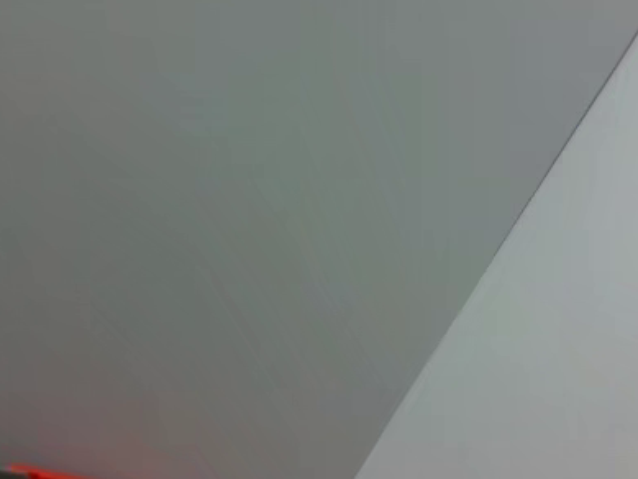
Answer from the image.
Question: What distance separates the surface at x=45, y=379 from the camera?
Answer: approx. 0.603 m

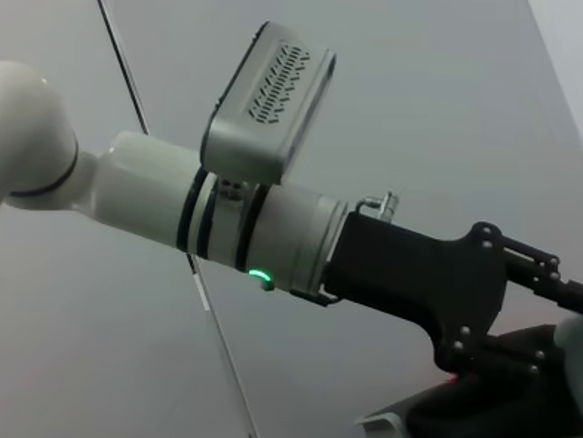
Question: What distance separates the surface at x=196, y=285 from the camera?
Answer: approx. 0.751 m

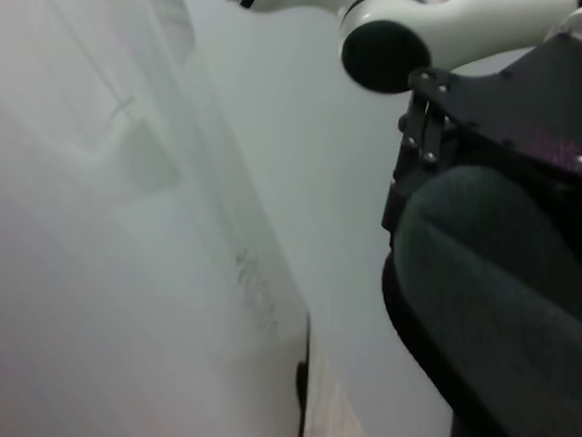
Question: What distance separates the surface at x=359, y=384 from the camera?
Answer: approx. 0.953 m

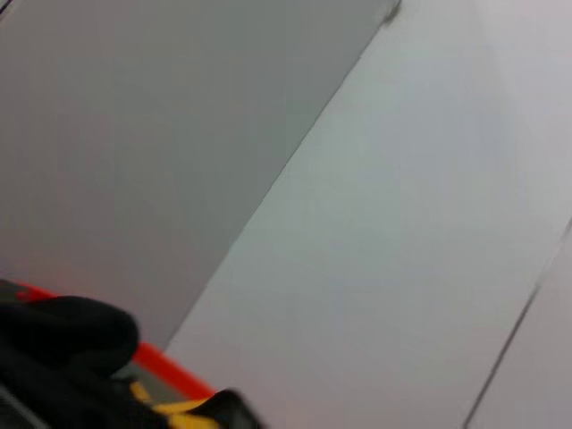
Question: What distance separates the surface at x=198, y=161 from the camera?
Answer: approx. 0.699 m

